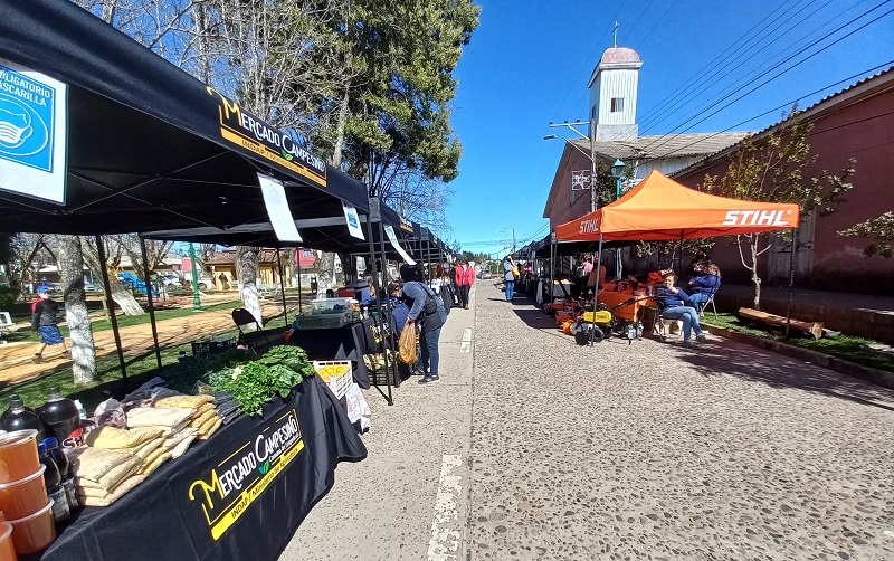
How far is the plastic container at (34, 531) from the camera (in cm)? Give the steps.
Edges: (50, 499), (19, 557)
Physical span ≈ 21.7 cm
Span in pixels = sqrt((50 - 19)^2 + (557 - 499)^2) = 66 px
Focal length ≈ 350 px
Distance = focal length * physical span / span in pixels = 350 * 21.7 / 66 = 115.1 cm
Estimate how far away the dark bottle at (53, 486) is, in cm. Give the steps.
Edges: (48, 439), (65, 519)
Physical span ≈ 30.9 cm
Span in pixels = sqrt((65 - 48)^2 + (519 - 439)^2) = 82 px
Distance = focal length * physical span / span in pixels = 350 * 30.9 / 82 = 131.9 cm
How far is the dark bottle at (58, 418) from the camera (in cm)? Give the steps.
Edges: (45, 400), (79, 428)
Physical span ≈ 22.3 cm
Span in pixels = sqrt((79 - 45)^2 + (428 - 400)^2) = 44 px
Distance = focal length * physical span / span in pixels = 350 * 22.3 / 44 = 177.4 cm
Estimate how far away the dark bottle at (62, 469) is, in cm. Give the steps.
Edges: (49, 436), (76, 508)
Physical span ≈ 30.3 cm
Span in pixels = sqrt((76 - 49)^2 + (508 - 436)^2) = 77 px
Distance = focal length * physical span / span in pixels = 350 * 30.3 / 77 = 137.7 cm
